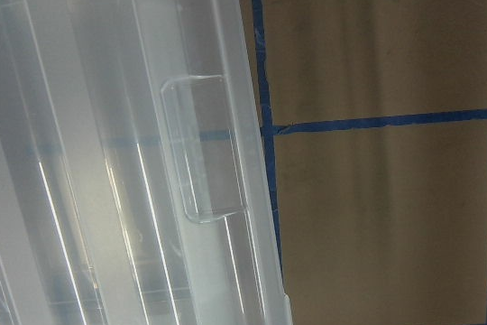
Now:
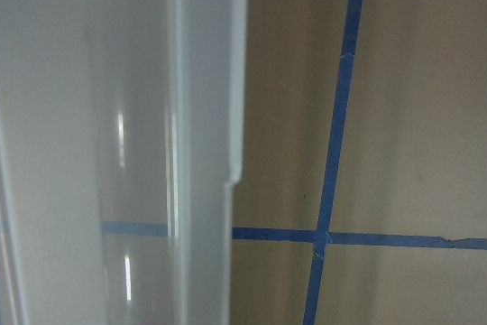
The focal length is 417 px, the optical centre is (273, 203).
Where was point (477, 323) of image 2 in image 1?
out of view
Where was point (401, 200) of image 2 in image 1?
out of view
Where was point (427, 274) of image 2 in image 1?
out of view
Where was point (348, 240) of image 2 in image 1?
out of view
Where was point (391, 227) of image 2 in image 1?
out of view
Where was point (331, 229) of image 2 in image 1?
out of view
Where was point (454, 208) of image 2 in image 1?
out of view
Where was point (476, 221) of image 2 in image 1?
out of view
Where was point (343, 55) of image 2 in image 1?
out of view
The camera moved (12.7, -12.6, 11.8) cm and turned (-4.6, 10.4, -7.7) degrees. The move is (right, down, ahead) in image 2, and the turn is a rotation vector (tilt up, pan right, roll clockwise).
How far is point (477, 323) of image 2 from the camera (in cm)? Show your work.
In image 1: out of view, so can't triangulate
Depth by eye ≈ 37.9 cm
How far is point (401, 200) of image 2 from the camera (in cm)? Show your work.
In image 1: out of view, so can't triangulate
Depth by eye ≈ 33.0 cm
